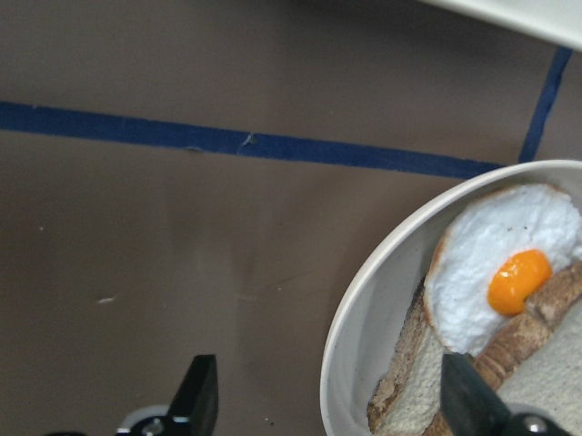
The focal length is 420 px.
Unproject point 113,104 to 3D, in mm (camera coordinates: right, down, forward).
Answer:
(-65, -41, 151)

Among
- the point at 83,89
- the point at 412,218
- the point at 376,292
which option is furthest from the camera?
the point at 376,292

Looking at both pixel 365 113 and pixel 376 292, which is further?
pixel 376 292

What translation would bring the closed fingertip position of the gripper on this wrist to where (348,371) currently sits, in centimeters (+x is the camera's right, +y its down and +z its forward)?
(1.6, 2.0, 5.5)

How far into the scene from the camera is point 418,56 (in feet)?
0.572

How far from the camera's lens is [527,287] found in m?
0.188

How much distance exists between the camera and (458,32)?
0.574 feet

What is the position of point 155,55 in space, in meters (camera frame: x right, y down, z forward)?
(-0.049, -0.058, 0.149)

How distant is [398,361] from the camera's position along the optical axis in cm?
21.6

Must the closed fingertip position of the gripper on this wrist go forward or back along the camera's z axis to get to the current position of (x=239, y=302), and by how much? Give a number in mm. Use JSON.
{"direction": "forward", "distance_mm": 33}

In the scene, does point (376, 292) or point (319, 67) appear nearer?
point (319, 67)

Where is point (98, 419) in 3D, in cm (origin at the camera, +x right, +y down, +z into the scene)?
(-9.1, 9.3, 19.6)

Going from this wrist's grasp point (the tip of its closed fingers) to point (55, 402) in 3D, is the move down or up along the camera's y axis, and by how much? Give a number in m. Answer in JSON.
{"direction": "down", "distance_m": 0.024}

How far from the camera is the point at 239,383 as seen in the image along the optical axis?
0.210 metres

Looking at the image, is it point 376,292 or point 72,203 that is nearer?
point 72,203

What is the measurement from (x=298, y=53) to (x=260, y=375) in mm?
152

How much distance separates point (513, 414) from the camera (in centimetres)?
10.9

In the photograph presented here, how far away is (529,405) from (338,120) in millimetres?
175

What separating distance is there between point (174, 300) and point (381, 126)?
117 mm

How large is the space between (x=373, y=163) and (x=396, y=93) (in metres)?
0.031

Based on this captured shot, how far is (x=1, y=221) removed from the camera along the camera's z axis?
15.5 centimetres

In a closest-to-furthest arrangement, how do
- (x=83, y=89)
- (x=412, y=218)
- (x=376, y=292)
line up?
(x=83, y=89) < (x=412, y=218) < (x=376, y=292)

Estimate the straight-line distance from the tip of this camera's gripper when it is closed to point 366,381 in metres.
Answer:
0.074

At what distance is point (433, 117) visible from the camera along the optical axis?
7.31 inches

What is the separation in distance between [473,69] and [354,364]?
151mm

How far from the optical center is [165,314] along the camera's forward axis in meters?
0.186

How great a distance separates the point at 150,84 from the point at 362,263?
0.121 m
